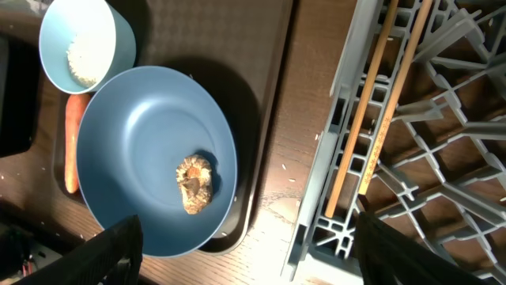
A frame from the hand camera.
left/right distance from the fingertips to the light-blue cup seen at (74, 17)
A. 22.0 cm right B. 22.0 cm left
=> B.
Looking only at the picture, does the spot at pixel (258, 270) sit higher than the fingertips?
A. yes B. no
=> B.
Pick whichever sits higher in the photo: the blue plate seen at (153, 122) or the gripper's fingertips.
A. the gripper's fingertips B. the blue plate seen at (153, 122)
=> B.
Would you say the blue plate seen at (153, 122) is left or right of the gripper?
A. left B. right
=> A.
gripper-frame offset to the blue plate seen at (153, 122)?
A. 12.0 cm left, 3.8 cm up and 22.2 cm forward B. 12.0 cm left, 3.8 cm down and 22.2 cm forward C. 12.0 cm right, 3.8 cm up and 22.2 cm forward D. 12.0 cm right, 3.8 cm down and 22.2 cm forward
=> B.
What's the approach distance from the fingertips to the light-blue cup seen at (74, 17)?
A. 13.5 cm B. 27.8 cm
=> B.
